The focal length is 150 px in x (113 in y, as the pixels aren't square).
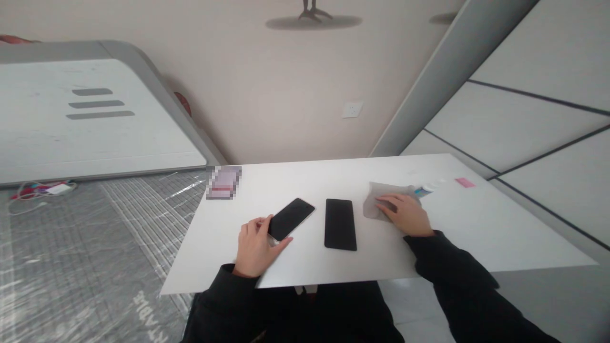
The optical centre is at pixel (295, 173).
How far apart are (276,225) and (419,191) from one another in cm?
40.6

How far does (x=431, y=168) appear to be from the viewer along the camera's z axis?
0.520 metres

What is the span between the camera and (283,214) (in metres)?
0.412

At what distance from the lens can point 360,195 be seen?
0.446m

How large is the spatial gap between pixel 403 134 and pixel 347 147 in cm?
29.1

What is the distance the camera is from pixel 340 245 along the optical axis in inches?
13.73

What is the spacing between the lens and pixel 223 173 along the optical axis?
54.4 centimetres

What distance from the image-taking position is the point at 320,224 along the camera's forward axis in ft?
1.273

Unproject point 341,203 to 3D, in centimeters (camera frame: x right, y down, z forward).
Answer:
(12.8, 11.2, 42.3)

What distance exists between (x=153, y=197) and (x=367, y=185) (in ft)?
2.940

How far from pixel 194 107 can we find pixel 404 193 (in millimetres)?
912

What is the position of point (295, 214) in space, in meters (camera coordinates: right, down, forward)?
(0.000, 0.146, 0.412)

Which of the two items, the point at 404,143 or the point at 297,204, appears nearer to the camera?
the point at 297,204

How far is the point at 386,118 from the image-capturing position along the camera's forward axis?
820 mm

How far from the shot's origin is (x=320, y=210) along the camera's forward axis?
0.415 m

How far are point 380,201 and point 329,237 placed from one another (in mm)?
192

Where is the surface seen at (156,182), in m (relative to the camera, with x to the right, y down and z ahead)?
(-0.691, 0.059, 0.750)

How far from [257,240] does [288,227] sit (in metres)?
0.092

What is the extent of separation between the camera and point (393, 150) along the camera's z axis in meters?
0.856
